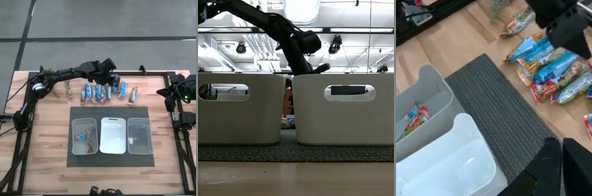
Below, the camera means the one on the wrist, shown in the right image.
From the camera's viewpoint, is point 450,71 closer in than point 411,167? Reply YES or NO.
NO.
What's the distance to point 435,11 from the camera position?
I'd say 78.6 cm.
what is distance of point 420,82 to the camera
56.8 cm from the camera.
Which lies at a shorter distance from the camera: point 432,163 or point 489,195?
Going with point 489,195.
